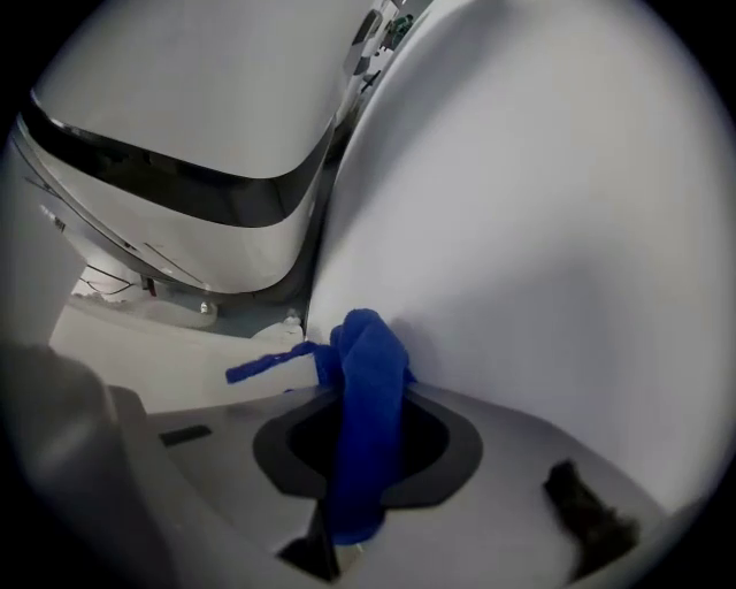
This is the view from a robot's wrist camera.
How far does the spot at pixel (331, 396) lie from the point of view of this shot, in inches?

3.1

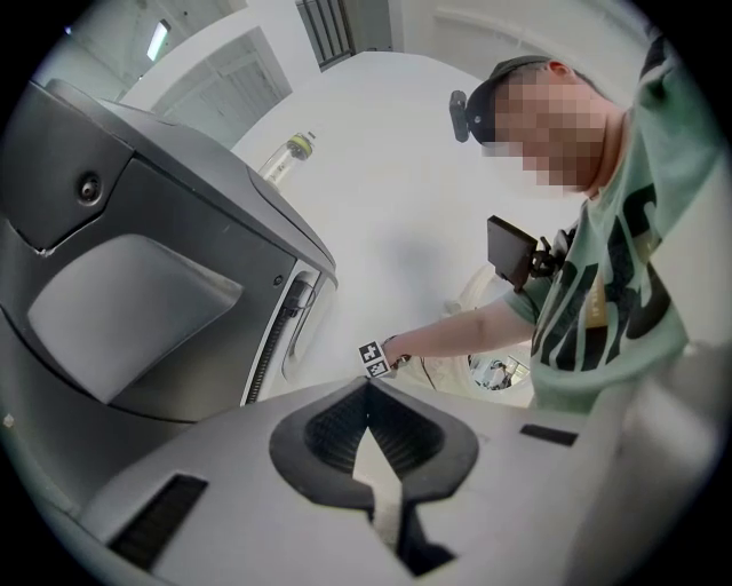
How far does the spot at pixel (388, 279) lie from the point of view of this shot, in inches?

26.9

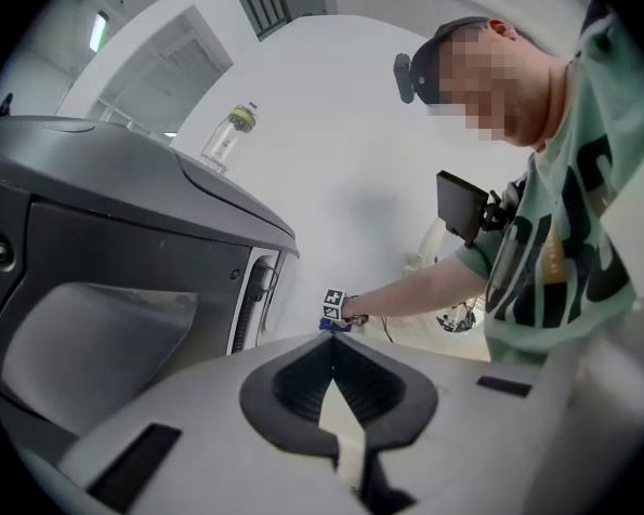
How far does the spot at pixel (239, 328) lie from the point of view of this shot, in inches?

9.2

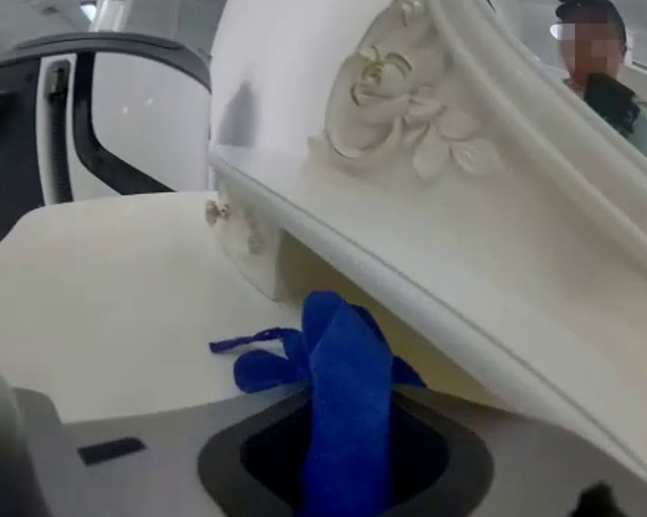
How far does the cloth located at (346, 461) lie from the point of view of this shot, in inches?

2.4

